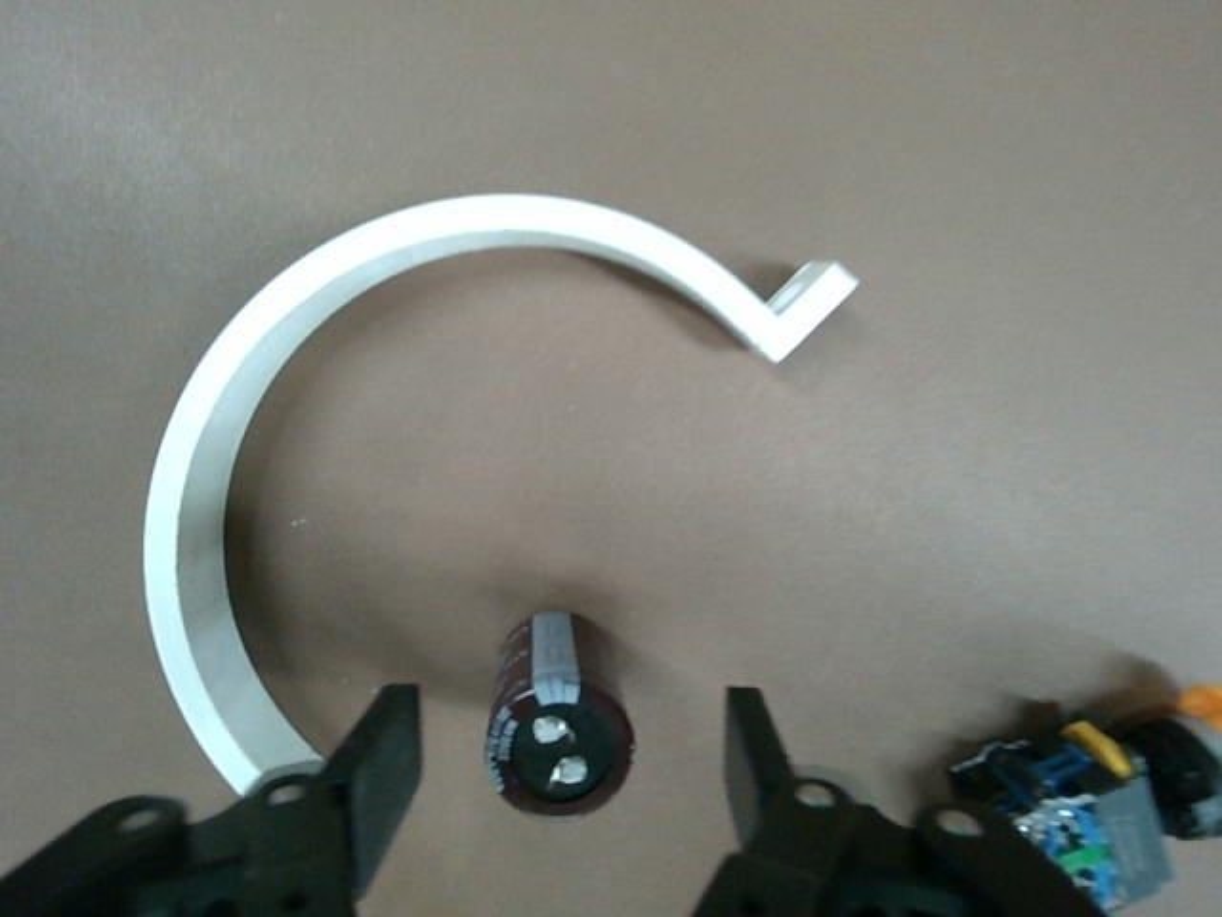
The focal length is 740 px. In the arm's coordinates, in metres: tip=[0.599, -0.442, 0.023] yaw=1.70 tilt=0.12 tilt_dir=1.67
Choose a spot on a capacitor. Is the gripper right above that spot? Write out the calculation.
Capacitor: at (558, 719)
Spot straight below the gripper: (570, 746)
Gap right in the picture: about -0.003 m
Gap up in the picture: about 0.017 m
Picture right, in the arm's axes = (cos(yaw), sin(yaw)) = (cos(1.70), sin(1.70)) = (-0.129, 0.992)
Picture up, in the arm's axes = (-sin(yaw), cos(yaw)) = (-0.992, -0.129)
Move = gap right * picture right + gap up * picture up = -0.003 * (-0.129, 0.992) + 0.017 * (-0.992, -0.129) = (-0.016, -0.005) m
Goal = tip + move = (0.599, -0.442) + (-0.016, -0.005) = (0.583, -0.447) m
Length of the move = sqrt((-0.016)^2 + (-0.005)^2) = 0.017 m
Lined up (within 0.02 m)? 0.017 < 0.02, so yes
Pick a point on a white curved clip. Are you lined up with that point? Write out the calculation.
White curved clip: at (241, 371)
Spot straight below the gripper: (570, 746)
Gap right in the picture: about -0.066 m
Gap up in the picture: about 0.084 m
Picture right, in the arm's axes = (cos(yaw), sin(yaw)) = (cos(1.70), sin(1.70)) = (-0.129, 0.992)
Picture up, in the arm's axes = (-sin(yaw), cos(yaw)) = (-0.992, -0.129)
Move = gap right * picture right + gap up * picture up = -0.066 * (-0.129, 0.992) + 0.084 * (-0.992, -0.129) = (-0.075, -0.076) m
Goal = tip + move = (0.599, -0.442) + (-0.075, -0.076) = (0.524, -0.518) m
Length of the move = sqrt((-0.075)^2 + (-0.076)^2) = 0.107 m
Lined up (within 0.02 m)? 0.107 >= 0.02, so no
